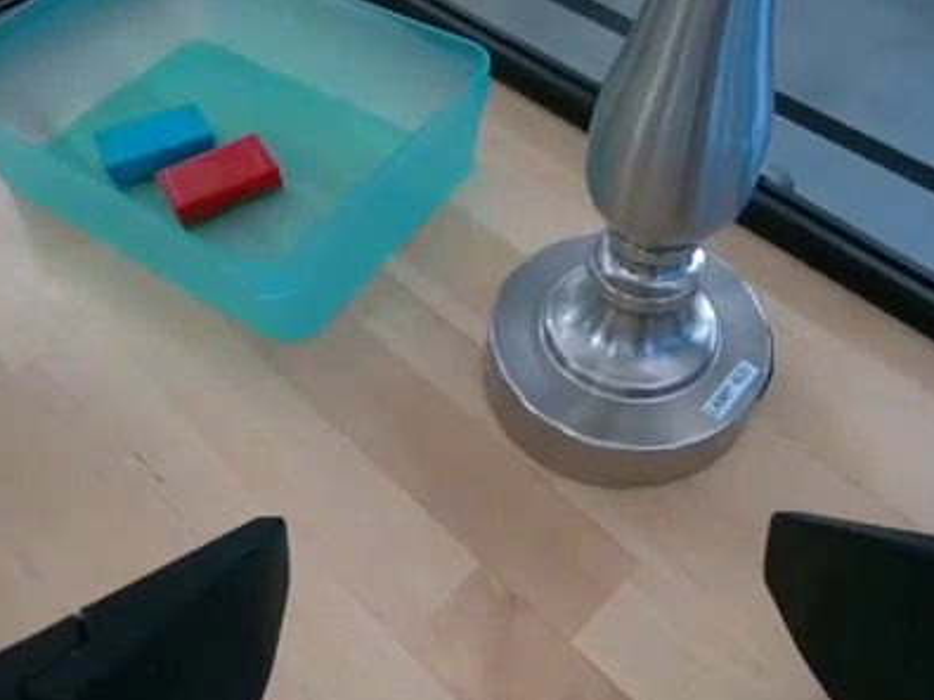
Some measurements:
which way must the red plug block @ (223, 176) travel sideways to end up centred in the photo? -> right
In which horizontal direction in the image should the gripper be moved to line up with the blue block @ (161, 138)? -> left
